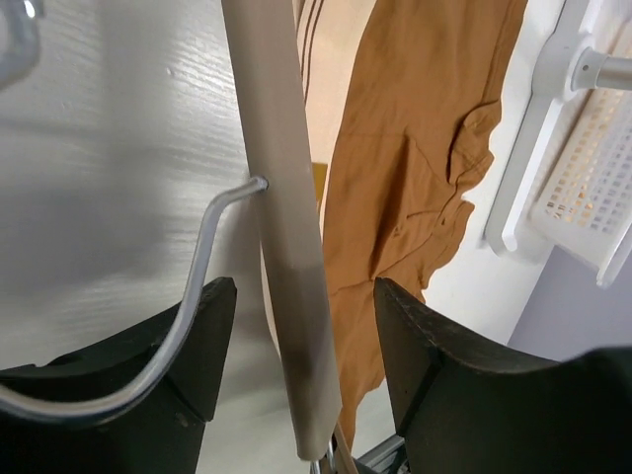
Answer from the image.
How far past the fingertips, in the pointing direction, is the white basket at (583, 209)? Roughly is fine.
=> 23 centimetres.
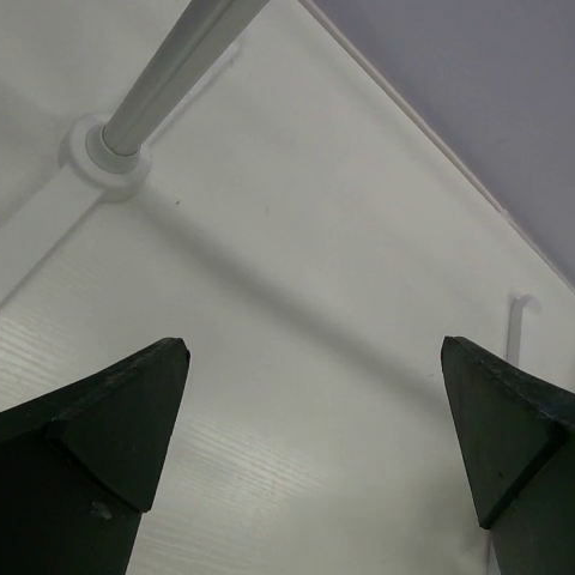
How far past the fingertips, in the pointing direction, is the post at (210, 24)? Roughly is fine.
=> 13 centimetres.
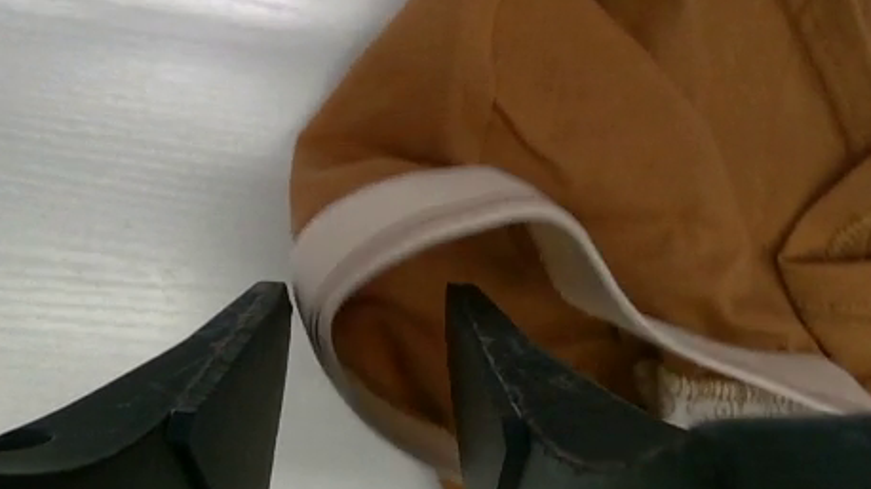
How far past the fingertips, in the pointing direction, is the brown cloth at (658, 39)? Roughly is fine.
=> 7 centimetres.
